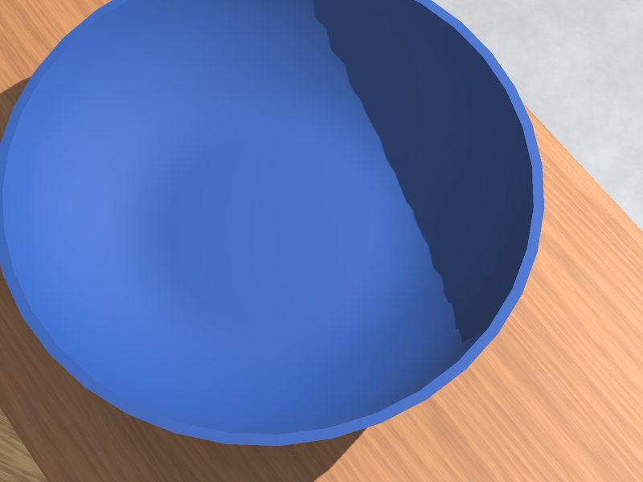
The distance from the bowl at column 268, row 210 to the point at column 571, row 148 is 59.9 inches.
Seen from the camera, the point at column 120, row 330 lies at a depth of 14.2 inches.
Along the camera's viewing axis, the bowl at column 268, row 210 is 15.2 inches out.
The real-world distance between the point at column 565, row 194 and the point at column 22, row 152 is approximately 6.5 inches.
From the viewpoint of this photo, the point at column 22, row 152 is 14.3 inches away.
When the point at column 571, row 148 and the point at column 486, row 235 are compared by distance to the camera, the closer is the point at column 486, row 235.
